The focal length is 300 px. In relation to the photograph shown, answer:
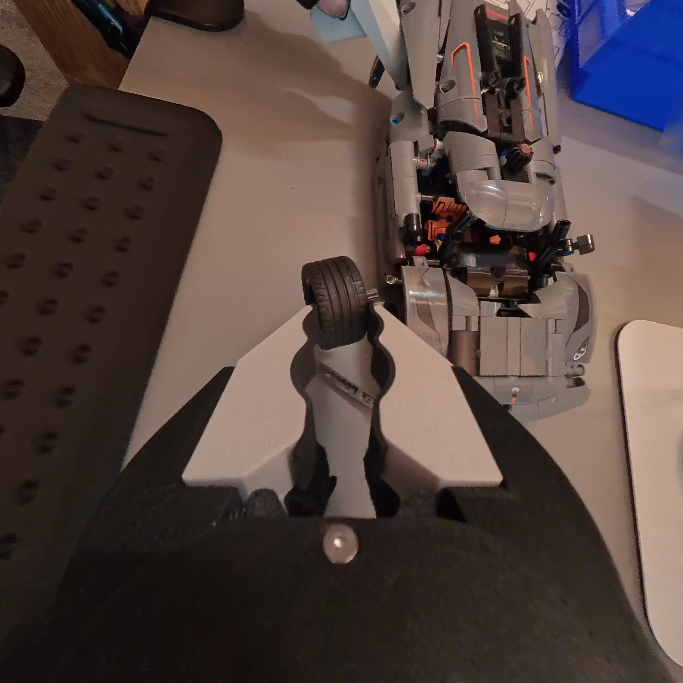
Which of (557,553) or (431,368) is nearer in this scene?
(557,553)

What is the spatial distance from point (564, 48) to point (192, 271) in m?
0.446

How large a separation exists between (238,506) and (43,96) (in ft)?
5.060

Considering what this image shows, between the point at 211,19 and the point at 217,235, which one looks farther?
the point at 211,19

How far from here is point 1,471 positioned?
140mm

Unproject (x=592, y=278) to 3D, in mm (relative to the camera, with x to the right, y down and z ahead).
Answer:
(211, -53, 249)

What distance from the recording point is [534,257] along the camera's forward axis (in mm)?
180

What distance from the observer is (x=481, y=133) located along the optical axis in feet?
0.568

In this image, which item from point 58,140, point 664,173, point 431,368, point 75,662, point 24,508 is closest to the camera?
point 75,662

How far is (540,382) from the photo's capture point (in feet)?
0.553

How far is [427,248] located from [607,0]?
0.312 m

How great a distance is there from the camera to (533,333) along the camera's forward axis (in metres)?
0.165

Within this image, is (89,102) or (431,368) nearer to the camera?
(431,368)

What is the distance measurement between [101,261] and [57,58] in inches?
22.39

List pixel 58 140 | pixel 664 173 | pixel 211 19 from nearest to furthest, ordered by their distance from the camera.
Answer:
pixel 58 140 < pixel 211 19 < pixel 664 173

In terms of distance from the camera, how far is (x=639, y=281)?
25.6cm

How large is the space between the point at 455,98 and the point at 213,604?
0.789 feet

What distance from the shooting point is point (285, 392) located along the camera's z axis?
0.277ft

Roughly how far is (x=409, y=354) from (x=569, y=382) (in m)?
0.145

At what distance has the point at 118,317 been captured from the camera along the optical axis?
0.164 metres

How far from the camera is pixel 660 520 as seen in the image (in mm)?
205

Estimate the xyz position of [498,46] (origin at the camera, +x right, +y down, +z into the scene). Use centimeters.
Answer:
(9.9, -18.5, 18.4)

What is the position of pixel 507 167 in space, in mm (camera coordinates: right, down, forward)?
(98, -103, 175)
